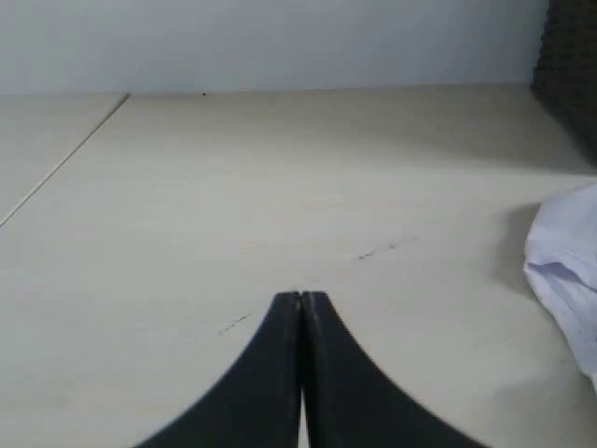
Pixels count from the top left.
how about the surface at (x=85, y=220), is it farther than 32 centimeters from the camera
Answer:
Yes
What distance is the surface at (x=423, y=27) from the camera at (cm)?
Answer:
Around 59.0 centimeters
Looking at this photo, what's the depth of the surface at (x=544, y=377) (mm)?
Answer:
Around 276 millimeters
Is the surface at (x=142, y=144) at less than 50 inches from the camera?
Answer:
Yes
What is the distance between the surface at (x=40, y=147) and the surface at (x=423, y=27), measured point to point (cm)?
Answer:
Around 50.0 centimeters
